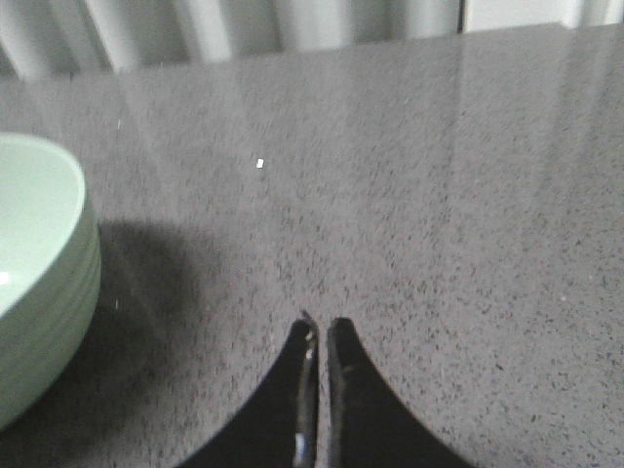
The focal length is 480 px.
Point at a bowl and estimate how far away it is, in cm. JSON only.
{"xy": [49, 228], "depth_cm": 29.5}
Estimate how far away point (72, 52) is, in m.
0.632
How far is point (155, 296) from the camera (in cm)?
30.4
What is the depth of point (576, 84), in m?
0.461
